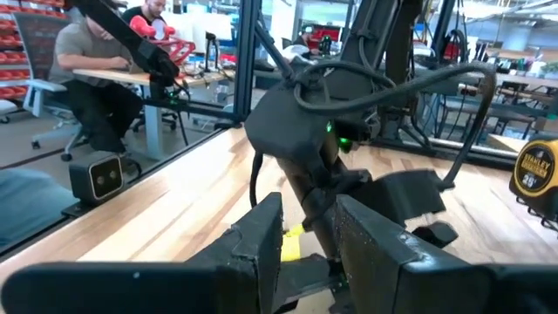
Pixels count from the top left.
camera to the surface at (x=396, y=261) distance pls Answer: Around 6.0 centimetres
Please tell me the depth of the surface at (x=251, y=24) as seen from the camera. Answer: Around 63.1 centimetres
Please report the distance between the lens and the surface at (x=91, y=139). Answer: Around 203.1 centimetres
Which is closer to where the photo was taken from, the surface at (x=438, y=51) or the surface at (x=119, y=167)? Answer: The surface at (x=119, y=167)
